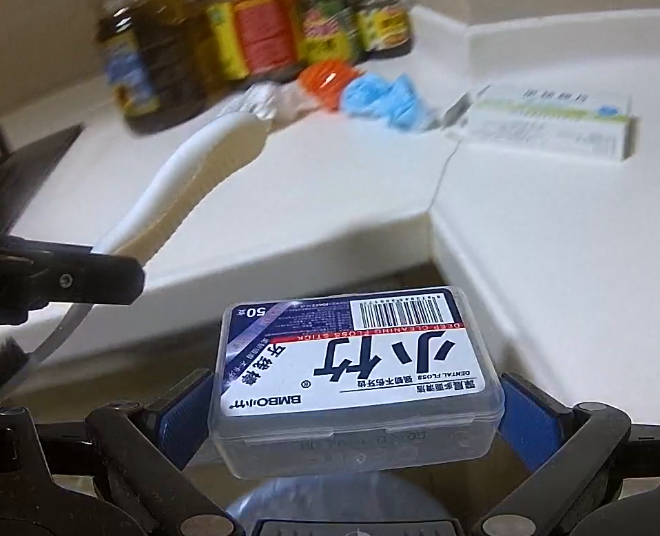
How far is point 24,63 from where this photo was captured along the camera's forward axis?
725mm

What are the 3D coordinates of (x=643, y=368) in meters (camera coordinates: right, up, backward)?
(0.131, -0.043, -0.184)

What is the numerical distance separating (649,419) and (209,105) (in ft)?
1.93

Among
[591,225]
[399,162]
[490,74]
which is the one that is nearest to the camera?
[591,225]

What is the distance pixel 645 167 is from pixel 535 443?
28.7cm

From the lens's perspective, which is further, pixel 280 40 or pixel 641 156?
pixel 280 40

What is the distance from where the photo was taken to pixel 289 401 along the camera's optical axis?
12.6 centimetres

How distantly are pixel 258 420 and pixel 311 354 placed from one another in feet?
0.08

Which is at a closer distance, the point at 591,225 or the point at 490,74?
the point at 591,225

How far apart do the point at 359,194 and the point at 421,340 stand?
0.723ft

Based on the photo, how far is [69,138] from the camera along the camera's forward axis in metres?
0.67

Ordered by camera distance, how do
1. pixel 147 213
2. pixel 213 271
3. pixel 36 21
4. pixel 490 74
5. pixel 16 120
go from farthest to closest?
pixel 16 120, pixel 36 21, pixel 490 74, pixel 213 271, pixel 147 213

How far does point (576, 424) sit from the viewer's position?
91 millimetres

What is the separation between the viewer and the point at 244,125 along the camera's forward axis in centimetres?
22.3

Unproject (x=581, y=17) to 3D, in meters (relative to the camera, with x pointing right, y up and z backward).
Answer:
(0.268, 0.268, -0.457)

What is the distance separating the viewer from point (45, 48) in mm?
719

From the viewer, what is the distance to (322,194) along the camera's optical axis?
0.36 metres

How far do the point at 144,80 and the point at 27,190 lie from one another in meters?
0.19

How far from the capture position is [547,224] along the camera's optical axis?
27.8 cm

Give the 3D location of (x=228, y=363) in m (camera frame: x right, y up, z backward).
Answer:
(-0.028, -0.026, -0.138)

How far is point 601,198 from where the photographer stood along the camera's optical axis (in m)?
0.29

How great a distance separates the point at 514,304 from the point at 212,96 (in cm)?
53.2

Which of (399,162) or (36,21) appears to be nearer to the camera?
(399,162)
